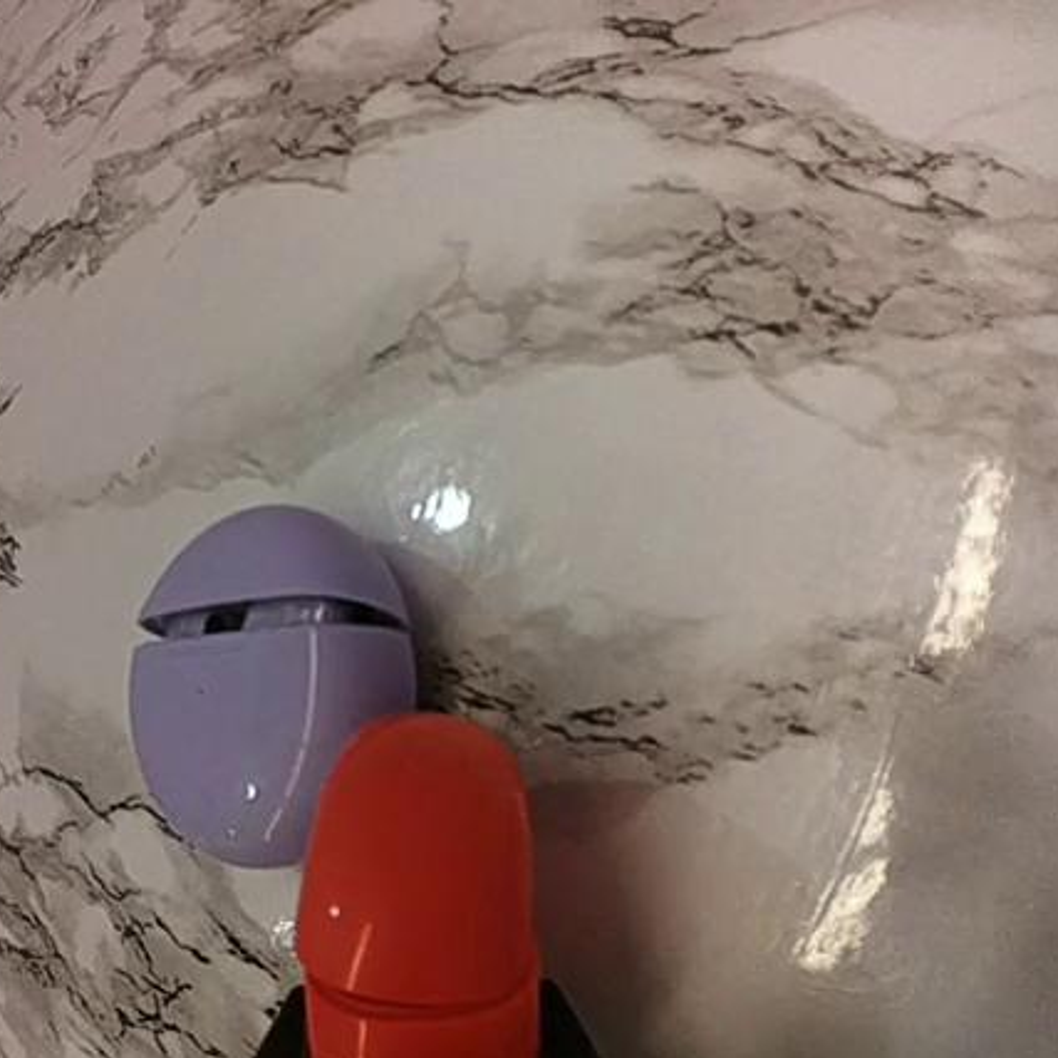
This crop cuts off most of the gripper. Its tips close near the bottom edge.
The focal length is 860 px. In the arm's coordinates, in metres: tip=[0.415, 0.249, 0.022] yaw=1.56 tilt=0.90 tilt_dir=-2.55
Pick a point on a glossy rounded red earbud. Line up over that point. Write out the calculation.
Glossy rounded red earbud: at (415, 935)
Where the gripper would land: (477, 1002)
Offset right in the picture ≈ 0.020 m (measured parallel to the ground, though from here the point appears left of the landing spot)
Offset up in the picture ≈ 0.016 m
Picture right, in the arm's axes = (cos(yaw), sin(yaw)) = (cos(1.56), sin(1.56)) = (0.011, 1.000)
Picture up, in the arm's axes = (-sin(yaw), cos(yaw)) = (-1.000, 0.011)
Move = offset right * picture right + offset up * picture up = 0.020 * (0.011, 1.000) + 0.016 * (-1.000, 0.011) = (-0.016, 0.020) m
New position = tip + move = (0.415, 0.249) + (-0.016, 0.020) = (0.399, 0.269) m
Distance to move = sqrt((-0.016)^2 + 0.020^2) = 0.026 m
Lined up to begin with (within 0.02 m)? 0.026 >= 0.02, so no
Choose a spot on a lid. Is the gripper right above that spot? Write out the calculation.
Lid: at (276, 551)
Where the gripper would land: (477, 1002)
Offset right in the picture ≈ -0.018 m
Offset up in the picture ≈ 0.060 m
Picture right, in the arm's axes = (cos(yaw), sin(yaw)) = (cos(1.56), sin(1.56)) = (0.011, 1.000)
Picture up, in the arm's axes = (-sin(yaw), cos(yaw)) = (-1.000, 0.011)
Move = offset right * picture right + offset up * picture up = -0.018 * (0.011, 1.000) + 0.060 * (-1.000, 0.011) = (-0.060, -0.017) m
New position = tip + move = (0.415, 0.249) + (-0.060, -0.017) = (0.355, 0.232) m
Distance to move = sqrt((-0.060)^2 + (-0.017)^2) = 0.062 m
Lined up (within 0.02 m)? 0.062 >= 0.02, so no
